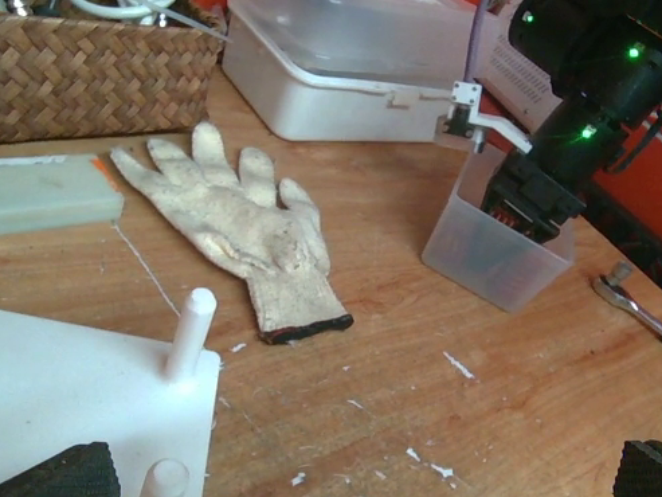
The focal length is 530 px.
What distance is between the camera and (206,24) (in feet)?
1.364

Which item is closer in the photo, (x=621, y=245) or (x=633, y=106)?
(x=633, y=106)

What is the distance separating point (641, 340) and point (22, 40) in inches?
21.72

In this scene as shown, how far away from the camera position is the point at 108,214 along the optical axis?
13.47 inches

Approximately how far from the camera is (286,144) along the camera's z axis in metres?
0.509

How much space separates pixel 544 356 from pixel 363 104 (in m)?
0.290

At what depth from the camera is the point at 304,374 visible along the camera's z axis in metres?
0.311

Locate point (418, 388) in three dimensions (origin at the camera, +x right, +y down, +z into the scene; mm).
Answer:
(57, 92, 335)

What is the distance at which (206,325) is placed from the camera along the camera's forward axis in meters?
0.232

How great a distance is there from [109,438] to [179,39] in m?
0.276

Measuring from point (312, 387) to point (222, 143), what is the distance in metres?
0.237

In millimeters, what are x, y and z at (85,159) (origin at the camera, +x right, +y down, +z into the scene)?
(-160, -58, 355)

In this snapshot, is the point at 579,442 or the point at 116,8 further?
the point at 116,8

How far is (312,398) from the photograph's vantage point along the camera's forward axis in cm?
30.0

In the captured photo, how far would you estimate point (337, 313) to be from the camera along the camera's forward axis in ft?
1.148

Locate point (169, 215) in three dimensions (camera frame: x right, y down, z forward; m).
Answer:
(-0.106, -0.021, 0.355)

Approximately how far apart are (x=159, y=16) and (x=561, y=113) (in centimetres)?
29.7

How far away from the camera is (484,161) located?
51.1 cm

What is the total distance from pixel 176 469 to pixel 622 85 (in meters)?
0.351

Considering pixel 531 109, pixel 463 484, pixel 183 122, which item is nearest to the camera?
pixel 463 484

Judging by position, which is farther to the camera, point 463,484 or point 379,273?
point 379,273

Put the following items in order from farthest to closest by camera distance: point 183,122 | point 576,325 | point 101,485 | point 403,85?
point 403,85 → point 576,325 → point 183,122 → point 101,485

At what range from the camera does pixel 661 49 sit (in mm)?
335
